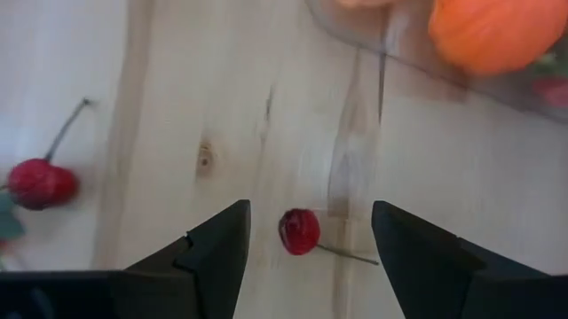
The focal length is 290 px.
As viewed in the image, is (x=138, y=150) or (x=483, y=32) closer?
(x=483, y=32)

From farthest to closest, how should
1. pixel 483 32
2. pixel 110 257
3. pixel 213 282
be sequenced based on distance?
1. pixel 110 257
2. pixel 483 32
3. pixel 213 282

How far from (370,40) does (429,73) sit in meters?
0.035

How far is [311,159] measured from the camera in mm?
142

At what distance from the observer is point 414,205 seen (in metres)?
0.141

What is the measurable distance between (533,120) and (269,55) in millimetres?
140

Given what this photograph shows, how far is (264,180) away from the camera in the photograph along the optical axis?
0.140 metres

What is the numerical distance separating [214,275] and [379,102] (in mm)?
115

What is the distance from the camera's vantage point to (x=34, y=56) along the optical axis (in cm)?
14.2

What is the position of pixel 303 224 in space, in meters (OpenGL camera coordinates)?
(0.007, -0.027, -0.123)

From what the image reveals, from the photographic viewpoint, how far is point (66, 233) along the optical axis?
5.37 inches

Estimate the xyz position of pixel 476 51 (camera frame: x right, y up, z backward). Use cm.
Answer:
(8.0, 4.7, -12.0)

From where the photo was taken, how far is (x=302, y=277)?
0.137 metres

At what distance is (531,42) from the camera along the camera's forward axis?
11.2cm

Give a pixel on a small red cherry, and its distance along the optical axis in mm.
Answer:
(301, 231), 123 mm

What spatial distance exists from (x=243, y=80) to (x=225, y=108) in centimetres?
1.7

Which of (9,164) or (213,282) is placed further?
(9,164)

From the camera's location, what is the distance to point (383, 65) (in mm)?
146
